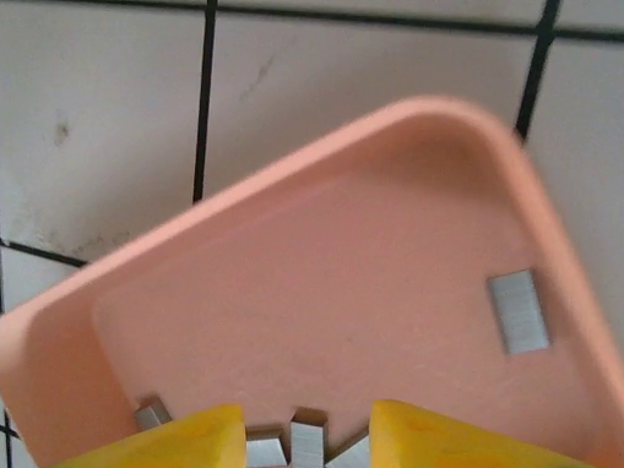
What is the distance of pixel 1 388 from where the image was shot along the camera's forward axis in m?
0.16

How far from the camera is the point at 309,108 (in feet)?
0.50

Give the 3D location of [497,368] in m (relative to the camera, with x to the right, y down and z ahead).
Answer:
(0.057, 0.041, 0.149)

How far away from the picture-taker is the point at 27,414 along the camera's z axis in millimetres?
163

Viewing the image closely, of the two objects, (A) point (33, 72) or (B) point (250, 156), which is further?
(A) point (33, 72)

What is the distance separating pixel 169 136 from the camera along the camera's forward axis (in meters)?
0.17

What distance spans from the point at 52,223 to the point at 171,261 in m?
0.06

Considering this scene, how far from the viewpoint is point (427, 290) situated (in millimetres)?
151

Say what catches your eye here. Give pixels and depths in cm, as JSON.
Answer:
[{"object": "staples", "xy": [296, 451], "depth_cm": 17.5}]

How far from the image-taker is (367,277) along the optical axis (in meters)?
0.16

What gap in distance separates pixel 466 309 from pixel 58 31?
0.570 ft

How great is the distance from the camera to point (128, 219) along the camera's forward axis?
0.604 ft

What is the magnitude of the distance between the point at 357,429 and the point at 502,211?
0.293 feet

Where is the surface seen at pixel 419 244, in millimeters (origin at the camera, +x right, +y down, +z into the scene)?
(33, 3, 149)

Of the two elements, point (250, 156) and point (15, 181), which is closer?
point (250, 156)

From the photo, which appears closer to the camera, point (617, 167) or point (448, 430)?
point (448, 430)

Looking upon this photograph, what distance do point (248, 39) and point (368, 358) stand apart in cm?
11.1

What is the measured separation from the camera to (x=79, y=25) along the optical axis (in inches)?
6.83
